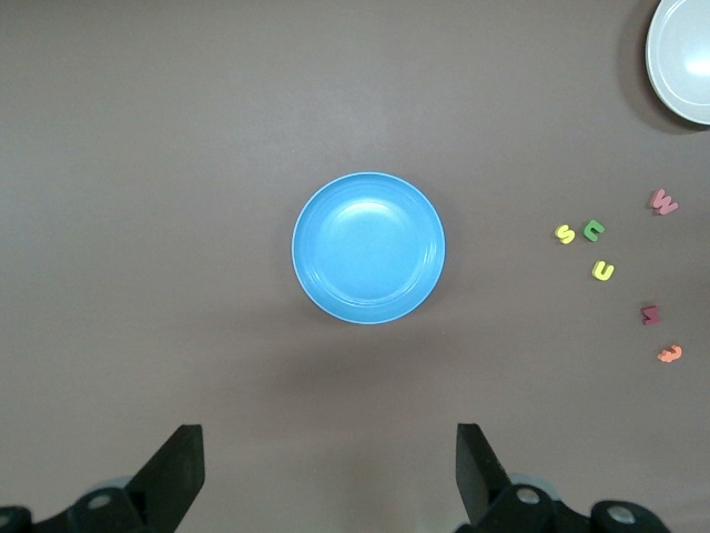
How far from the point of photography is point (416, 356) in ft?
1.990

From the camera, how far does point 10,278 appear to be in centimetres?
57.1

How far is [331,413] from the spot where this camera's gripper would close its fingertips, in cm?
47.5

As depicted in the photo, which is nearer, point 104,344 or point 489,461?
point 489,461

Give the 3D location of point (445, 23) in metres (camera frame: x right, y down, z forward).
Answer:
(0.109, -0.311, 0.536)

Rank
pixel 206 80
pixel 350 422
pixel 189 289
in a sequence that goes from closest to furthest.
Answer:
pixel 206 80 < pixel 189 289 < pixel 350 422

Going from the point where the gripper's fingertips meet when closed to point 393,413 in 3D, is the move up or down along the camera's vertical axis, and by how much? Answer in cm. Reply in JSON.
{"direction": "down", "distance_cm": 14.3}

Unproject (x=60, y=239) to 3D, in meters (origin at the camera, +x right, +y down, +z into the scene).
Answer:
(-0.395, -0.043, 0.565)

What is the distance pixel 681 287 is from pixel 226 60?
688 mm

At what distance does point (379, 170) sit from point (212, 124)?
0.730ft

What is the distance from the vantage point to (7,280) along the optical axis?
1.874 ft

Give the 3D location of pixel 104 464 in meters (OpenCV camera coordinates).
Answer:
(-0.368, 0.281, 0.619)

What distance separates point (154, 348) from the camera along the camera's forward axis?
1.945 feet

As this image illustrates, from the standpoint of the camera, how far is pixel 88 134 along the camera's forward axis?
1.788 ft

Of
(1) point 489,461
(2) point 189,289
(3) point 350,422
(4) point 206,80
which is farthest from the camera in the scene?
(3) point 350,422

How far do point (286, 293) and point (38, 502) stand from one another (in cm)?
48.3

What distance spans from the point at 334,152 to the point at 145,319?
1.120 ft

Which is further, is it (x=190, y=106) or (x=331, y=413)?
(x=331, y=413)

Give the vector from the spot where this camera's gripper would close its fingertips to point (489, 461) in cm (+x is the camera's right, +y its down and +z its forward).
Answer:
(4.8, -0.8, -4.3)

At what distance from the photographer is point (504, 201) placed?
575 mm

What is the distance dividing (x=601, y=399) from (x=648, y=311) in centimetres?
14.3

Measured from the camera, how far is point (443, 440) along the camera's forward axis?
24.74 inches

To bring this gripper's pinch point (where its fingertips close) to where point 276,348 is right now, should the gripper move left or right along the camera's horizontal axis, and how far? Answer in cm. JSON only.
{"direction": "left", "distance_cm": 10.3}

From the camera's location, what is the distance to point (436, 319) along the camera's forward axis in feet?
1.964

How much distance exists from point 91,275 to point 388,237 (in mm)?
403

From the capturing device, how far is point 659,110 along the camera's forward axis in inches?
22.12

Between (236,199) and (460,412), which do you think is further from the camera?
(460,412)
